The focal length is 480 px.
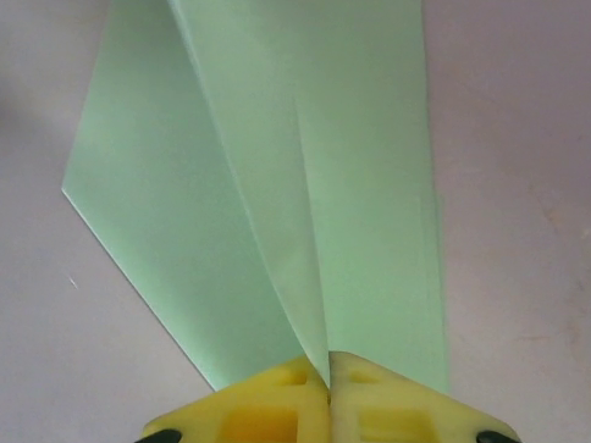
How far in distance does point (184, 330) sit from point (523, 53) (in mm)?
112

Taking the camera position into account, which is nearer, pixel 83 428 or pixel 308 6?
pixel 83 428

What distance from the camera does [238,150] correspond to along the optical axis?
128mm

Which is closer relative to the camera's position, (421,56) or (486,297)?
(486,297)

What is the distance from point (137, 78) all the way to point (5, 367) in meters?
0.084

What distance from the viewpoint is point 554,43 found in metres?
0.122

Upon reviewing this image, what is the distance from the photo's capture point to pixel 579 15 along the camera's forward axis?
124 mm

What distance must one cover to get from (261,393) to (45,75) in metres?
0.125

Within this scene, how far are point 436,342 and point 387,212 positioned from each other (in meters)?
0.032

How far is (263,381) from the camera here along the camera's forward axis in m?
0.080

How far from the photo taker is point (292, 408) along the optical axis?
0.072 metres

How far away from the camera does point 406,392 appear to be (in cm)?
7.5

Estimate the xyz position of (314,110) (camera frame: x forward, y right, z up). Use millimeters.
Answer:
(127, 5, 30)

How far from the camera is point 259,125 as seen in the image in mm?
129

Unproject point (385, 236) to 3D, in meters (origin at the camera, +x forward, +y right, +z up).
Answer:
(0.113, 0.021, -0.003)

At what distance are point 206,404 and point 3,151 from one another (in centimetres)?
11.0

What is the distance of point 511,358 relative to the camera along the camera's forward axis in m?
0.100

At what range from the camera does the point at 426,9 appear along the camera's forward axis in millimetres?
133

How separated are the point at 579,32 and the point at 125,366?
5.65 inches

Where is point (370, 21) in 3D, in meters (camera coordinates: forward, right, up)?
(0.134, 0.021, 0.057)

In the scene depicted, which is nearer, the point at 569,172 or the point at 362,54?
the point at 569,172
